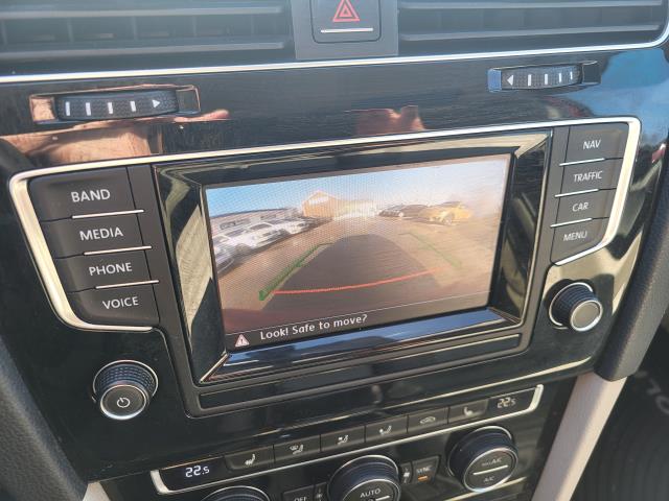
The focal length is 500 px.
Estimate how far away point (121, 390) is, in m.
0.224
